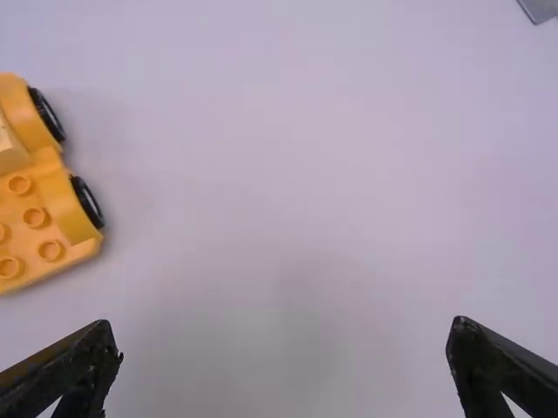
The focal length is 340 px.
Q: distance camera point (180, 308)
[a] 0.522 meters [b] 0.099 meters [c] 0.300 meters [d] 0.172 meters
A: [d] 0.172 meters
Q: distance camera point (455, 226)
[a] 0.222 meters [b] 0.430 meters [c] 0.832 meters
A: [a] 0.222 meters
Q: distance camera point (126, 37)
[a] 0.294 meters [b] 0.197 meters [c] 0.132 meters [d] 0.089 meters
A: [b] 0.197 meters
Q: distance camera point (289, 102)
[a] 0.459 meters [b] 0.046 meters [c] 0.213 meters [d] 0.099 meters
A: [c] 0.213 meters
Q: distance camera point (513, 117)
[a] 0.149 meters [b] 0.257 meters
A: [b] 0.257 meters
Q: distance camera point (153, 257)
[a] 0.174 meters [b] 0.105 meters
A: [a] 0.174 meters
